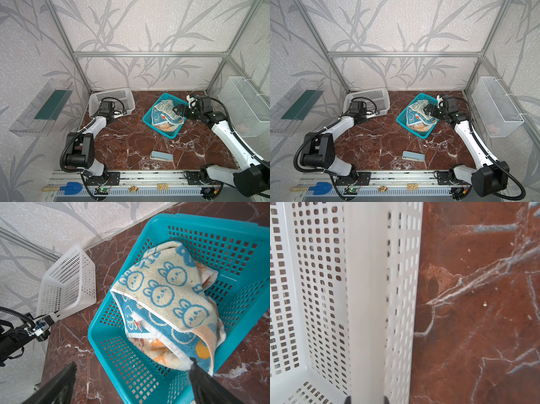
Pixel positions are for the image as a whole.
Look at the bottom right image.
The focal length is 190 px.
closer to camera (the spot at pixel column 466, row 216 vs the spot at pixel column 461, row 333): The spot at pixel column 466, row 216
closer to viewer the spot at pixel column 479, row 384 vs the spot at pixel column 292, row 388: The spot at pixel column 479, row 384
range the spot at pixel column 292, row 388 to the spot at pixel column 539, row 371: 29.6 cm
range to the spot at pixel column 478, row 284: 14.4 cm
viewer distance to the spot at pixel column 494, row 328: 14.7 cm
distance camera to the spot at pixel column 539, row 371: 14.2 cm
